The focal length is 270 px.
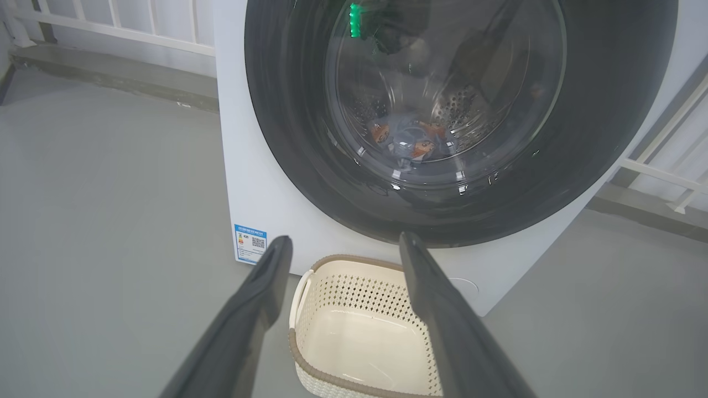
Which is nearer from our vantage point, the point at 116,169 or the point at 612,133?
the point at 612,133

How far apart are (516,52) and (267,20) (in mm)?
289

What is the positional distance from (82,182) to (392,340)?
32.97 inches

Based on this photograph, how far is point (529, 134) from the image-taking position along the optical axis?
0.347 m

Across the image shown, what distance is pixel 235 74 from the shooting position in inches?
13.90

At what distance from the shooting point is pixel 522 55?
307 millimetres

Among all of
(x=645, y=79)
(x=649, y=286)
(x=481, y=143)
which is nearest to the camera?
(x=645, y=79)

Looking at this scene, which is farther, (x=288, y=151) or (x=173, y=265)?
(x=173, y=265)

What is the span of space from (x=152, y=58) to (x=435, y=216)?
44.18 inches

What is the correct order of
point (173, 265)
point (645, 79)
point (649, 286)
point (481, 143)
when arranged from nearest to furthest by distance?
point (645, 79) → point (481, 143) → point (173, 265) → point (649, 286)

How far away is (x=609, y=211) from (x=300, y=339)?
1428mm

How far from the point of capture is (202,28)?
79.6cm

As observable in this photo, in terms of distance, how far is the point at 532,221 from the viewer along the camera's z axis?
368 mm

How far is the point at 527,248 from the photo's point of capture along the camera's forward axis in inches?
17.80

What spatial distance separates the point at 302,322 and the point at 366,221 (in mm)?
199

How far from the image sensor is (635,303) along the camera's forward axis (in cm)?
71.2

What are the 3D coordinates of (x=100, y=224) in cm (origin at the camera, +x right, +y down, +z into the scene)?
(-56.9, 7.1, 57.2)

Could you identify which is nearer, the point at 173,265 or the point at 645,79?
the point at 645,79

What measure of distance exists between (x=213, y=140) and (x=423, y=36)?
0.743 metres

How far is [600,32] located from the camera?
10.05 inches

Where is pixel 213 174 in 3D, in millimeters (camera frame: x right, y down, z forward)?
(-399, -51, 749)

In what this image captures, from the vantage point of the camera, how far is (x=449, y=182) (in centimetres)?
41.4

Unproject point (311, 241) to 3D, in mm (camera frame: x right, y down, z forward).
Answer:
(-80, 93, 503)
